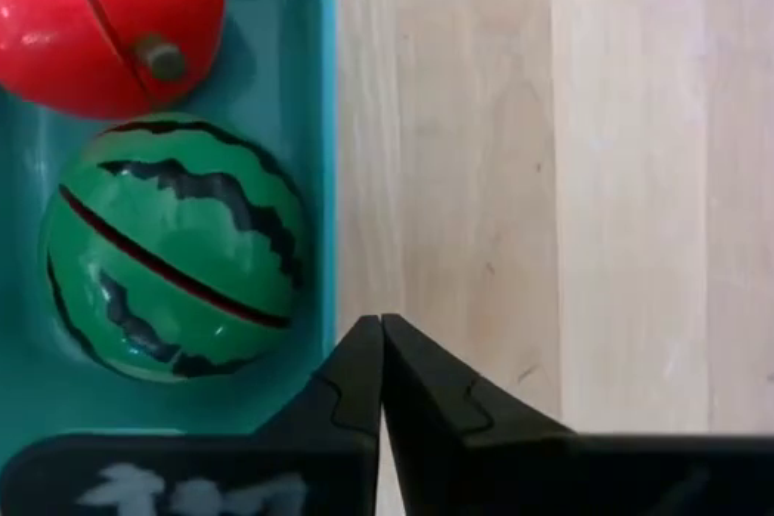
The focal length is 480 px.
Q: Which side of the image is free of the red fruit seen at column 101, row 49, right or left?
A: right
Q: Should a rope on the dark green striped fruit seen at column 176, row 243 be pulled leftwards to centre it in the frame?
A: no
